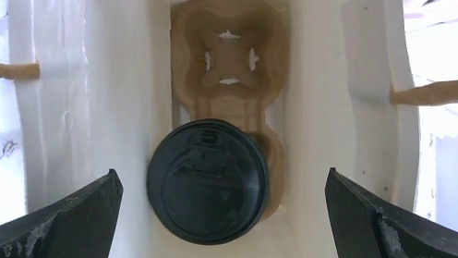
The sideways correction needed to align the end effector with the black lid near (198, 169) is 20 millimetres left.
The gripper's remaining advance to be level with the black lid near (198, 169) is 62 millimetres.
